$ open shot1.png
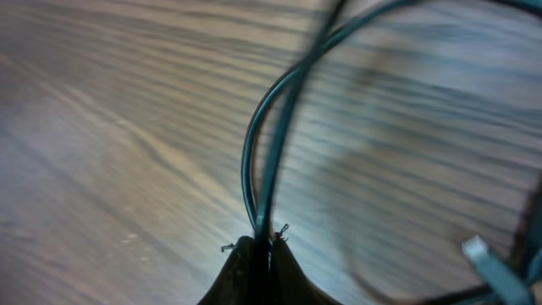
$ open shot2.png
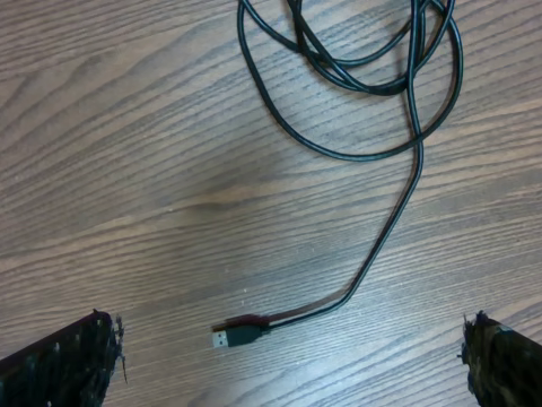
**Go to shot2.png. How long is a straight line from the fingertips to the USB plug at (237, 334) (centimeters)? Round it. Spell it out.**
twenty-two centimetres

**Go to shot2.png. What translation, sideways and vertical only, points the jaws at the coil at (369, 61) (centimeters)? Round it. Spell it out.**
right: five centimetres and up: five centimetres

